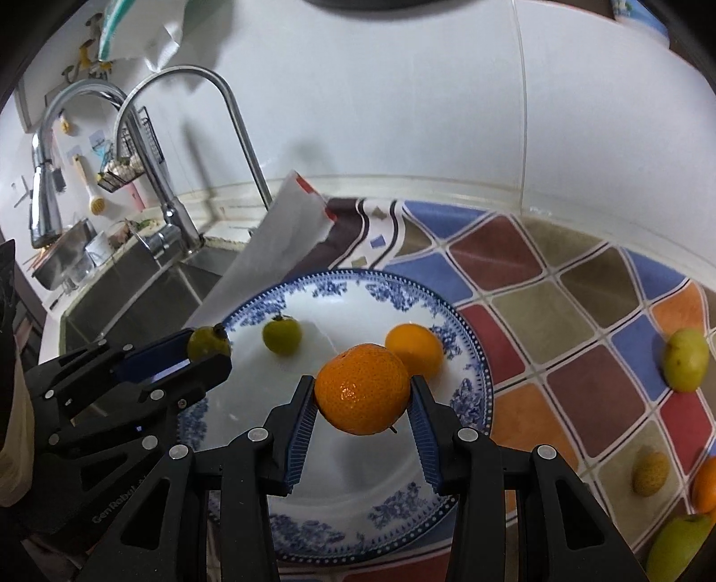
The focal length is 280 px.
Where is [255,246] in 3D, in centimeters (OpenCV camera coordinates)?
(-9.5, -5.5, 23.1)

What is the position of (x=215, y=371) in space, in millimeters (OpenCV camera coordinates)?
(-75, 32, 126)

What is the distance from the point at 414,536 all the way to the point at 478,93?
29.3 cm

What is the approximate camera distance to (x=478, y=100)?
0.532ft

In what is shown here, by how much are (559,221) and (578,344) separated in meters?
0.106

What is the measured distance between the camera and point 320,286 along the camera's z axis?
9.10 inches

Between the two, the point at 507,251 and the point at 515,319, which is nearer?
the point at 515,319

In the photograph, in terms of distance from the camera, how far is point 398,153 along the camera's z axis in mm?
238

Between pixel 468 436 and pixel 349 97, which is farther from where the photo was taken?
pixel 349 97

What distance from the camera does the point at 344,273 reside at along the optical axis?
234 millimetres

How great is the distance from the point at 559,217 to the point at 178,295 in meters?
0.472

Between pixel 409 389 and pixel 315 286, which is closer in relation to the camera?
pixel 409 389

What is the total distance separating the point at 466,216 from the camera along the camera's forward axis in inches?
8.60

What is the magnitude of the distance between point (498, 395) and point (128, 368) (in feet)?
0.703

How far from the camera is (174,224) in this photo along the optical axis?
0.372 meters

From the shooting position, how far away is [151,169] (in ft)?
0.979

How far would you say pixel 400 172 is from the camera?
25.3 cm

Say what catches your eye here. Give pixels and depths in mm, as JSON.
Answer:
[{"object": "mat", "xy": [537, 277], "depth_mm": 204}, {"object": "smaller green tomato", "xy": [281, 334], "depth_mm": 185}, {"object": "plate", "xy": [464, 380], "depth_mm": 149}, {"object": "small orange", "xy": [417, 348], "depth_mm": 152}]
